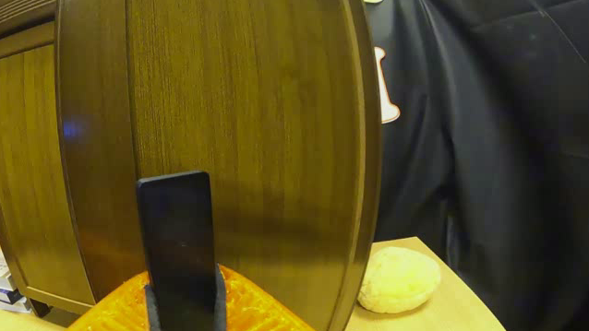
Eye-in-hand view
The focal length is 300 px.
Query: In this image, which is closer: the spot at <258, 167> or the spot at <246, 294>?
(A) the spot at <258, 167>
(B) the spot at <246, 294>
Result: B
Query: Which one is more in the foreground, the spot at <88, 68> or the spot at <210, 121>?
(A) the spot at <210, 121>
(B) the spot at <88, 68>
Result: B
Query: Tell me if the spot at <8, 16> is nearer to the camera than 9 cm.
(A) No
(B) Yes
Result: A
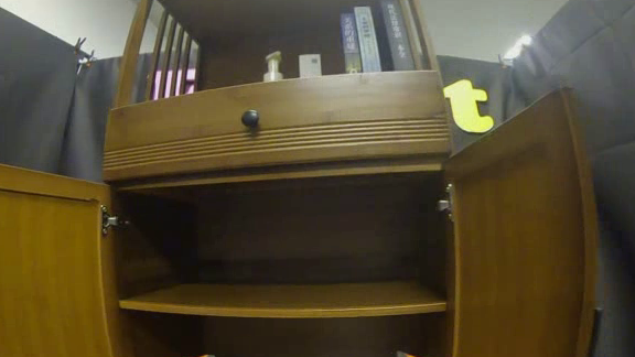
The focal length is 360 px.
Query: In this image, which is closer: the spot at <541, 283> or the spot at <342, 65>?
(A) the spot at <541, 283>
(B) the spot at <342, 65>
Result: A
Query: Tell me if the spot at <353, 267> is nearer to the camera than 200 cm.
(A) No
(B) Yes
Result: B
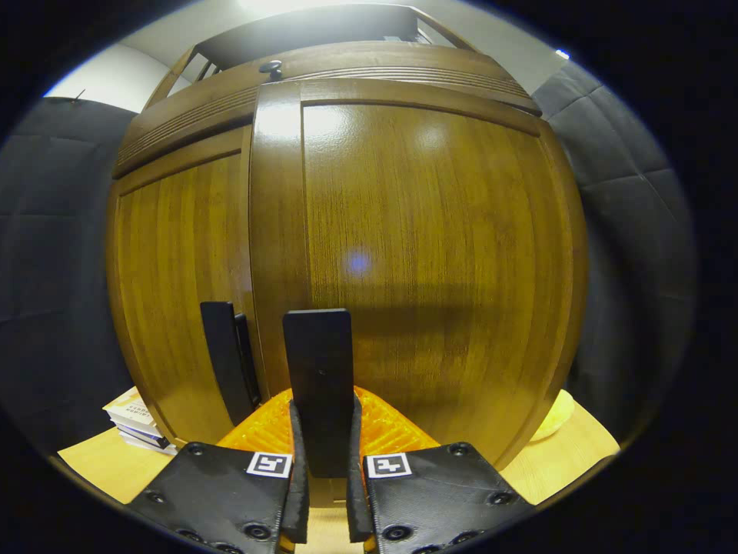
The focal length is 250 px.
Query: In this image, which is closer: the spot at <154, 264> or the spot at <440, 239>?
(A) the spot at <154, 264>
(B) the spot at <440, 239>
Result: B
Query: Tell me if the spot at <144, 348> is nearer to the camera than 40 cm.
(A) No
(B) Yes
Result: B
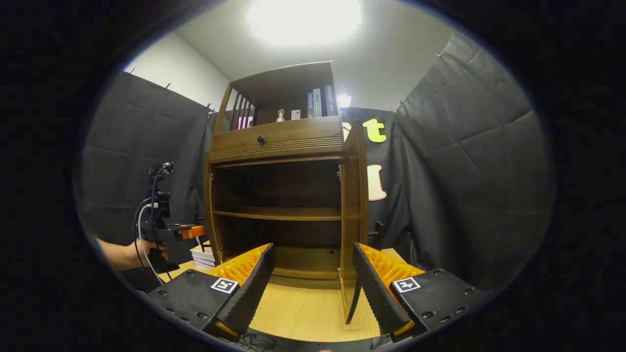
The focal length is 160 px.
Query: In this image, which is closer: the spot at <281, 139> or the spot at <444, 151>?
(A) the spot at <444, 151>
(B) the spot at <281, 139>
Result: B
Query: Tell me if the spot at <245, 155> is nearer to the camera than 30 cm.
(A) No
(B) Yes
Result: A
